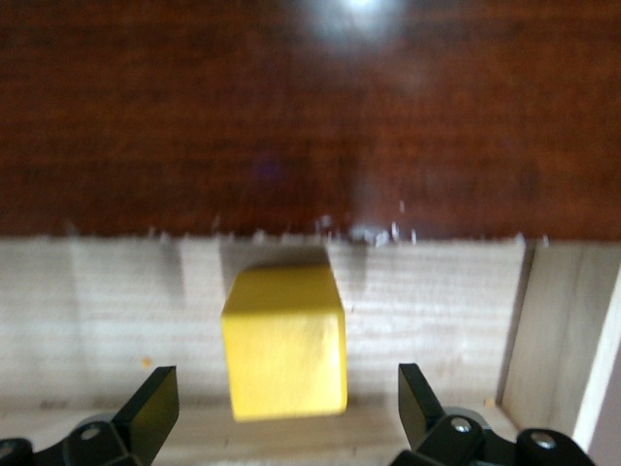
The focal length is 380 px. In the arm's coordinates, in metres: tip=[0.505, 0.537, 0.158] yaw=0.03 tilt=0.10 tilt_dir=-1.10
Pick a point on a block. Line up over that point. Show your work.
Block: pixel (284, 340)
Going straight down, the gripper lands at: (288, 371)
Gap right in the picture ~ -0.001 m
Gap up in the picture ~ 0.021 m
Picture right, in the arm's axes = (cos(yaw), sin(yaw)) = (cos(0.03), sin(0.03)) = (1.000, 0.030)
Picture up, in the arm's axes = (-sin(yaw), cos(yaw)) = (-0.030, 1.000)
Move = gap right * picture right + gap up * picture up = -0.001 * (1.000, 0.030) + 0.021 * (-0.030, 1.000) = (-0.002, 0.021) m
Target = tip + move = (0.505, 0.537) + (-0.002, 0.021) = (0.503, 0.558) m
Length of the move = sqrt((-0.002)**2 + 0.021**2) = 0.021 m
Lined up before moving (within 0.02 m)? 0.021 >= 0.02, so no
